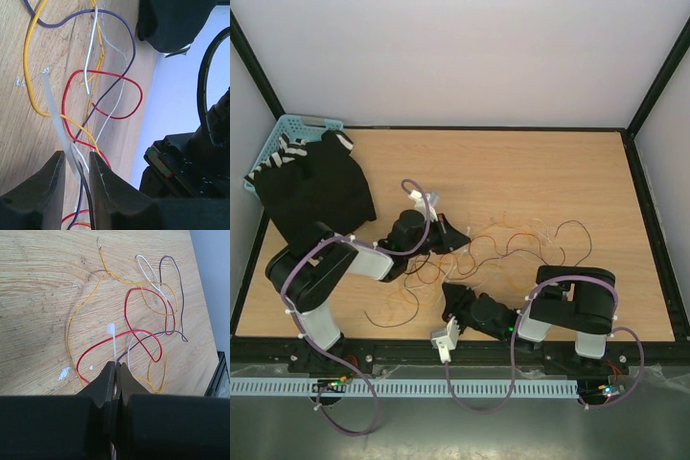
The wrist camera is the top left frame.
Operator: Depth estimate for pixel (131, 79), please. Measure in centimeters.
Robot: 44.6
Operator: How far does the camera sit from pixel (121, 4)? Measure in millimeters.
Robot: 295
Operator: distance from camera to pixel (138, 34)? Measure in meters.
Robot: 0.422
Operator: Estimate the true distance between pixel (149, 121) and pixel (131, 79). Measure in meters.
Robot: 0.327
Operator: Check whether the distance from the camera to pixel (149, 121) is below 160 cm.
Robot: Yes.
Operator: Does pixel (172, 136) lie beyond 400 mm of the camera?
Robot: No.
